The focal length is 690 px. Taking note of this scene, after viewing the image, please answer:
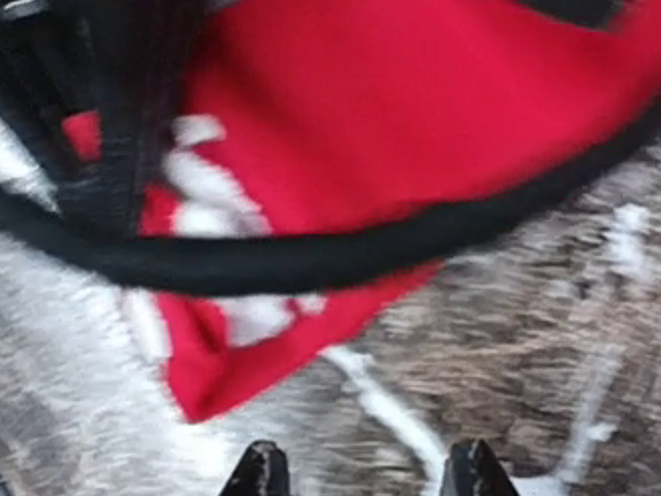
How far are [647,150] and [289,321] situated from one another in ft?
0.33

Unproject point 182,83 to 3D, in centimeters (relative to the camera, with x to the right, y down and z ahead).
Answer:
(-3.2, -3.5, 14.4)

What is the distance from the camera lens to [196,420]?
156 millimetres

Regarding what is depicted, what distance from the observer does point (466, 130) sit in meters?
0.16

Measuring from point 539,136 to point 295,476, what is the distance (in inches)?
3.98

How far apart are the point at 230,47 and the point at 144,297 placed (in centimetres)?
6.4

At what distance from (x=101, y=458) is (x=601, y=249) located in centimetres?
13.8

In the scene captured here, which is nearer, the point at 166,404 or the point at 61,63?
the point at 61,63

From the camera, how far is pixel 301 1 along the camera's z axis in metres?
0.16

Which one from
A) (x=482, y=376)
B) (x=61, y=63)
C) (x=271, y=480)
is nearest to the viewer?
(x=271, y=480)

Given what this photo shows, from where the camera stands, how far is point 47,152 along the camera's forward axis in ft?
0.47

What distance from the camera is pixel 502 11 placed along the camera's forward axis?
0.16 metres

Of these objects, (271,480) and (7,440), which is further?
(7,440)

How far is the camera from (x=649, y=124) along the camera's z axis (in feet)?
0.51

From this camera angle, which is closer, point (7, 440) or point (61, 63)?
point (61, 63)

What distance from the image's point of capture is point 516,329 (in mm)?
163

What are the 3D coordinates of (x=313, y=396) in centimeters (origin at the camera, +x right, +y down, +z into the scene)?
(-0.4, 3.6, 16.5)

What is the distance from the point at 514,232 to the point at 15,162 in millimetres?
133

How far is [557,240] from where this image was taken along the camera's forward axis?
164 millimetres

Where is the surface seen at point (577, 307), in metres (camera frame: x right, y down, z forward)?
(0.061, 0.015, 0.162)

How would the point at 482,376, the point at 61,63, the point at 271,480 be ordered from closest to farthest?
the point at 271,480 → the point at 61,63 → the point at 482,376

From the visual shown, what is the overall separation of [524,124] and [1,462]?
163 millimetres

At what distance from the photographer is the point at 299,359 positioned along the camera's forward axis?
160 millimetres
